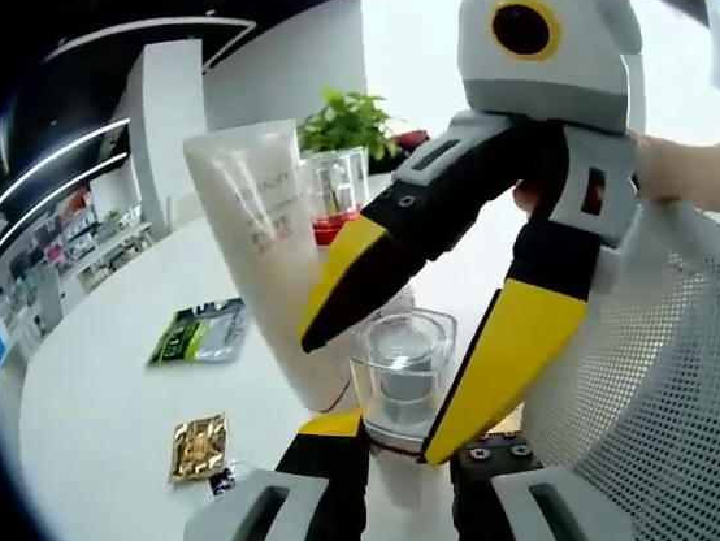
Question: Please compute the straight-line distance between the point at (428, 66) and the point at (196, 377). In metres, please.
Answer: 2.466 metres.

Question: Next, the distance between the point at (212, 129) and the point at (309, 260). In metres, please.
Answer: 3.488 metres.

Question: What depth does the camera see the point at (428, 66) at? In metres, please.
Answer: 1.774 metres.

Question: Guess how far the point at (309, 260) is from the lens. In metres, please.
Answer: 0.130 metres.

Question: Say which is nearer to the lens: the point at (455, 172) or the point at (471, 471).
Answer: The point at (471, 471).

Question: Work out whether the point at (212, 129) or the point at (196, 377) is the more distant one.
Answer: The point at (212, 129).

